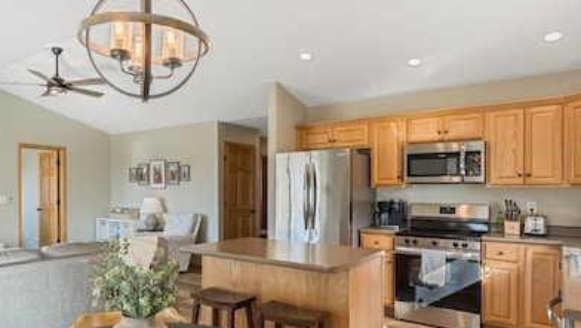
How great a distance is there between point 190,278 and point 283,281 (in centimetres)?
336

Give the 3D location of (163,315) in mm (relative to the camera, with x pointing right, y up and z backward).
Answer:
(-614, -730, -1987)

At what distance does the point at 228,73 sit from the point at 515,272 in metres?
3.50

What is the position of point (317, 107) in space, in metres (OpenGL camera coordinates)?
(0.31, 0.71, -5.66)

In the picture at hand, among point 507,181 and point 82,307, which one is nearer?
point 82,307

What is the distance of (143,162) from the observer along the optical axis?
7.62m

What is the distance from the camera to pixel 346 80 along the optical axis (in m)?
4.95

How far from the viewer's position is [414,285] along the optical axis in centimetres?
437

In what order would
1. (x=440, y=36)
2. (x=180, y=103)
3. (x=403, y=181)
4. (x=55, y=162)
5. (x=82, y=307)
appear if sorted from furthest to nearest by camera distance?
(x=55, y=162), (x=180, y=103), (x=403, y=181), (x=440, y=36), (x=82, y=307)

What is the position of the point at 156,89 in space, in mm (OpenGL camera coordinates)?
(-1761, 964, -5479)

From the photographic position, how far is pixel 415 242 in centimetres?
438

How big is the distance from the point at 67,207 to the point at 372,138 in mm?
5509

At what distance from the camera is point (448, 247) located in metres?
4.23

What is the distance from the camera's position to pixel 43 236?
7.61 metres

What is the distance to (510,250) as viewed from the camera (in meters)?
4.05

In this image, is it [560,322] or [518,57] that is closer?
[560,322]

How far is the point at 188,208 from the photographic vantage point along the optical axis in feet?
23.1

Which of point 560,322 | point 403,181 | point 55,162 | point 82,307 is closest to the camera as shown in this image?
point 560,322

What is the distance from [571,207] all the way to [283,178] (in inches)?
107

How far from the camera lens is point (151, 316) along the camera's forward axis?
1.29 m

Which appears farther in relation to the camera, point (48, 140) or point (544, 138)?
point (48, 140)

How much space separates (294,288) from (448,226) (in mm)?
2418

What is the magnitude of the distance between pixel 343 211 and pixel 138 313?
348 centimetres
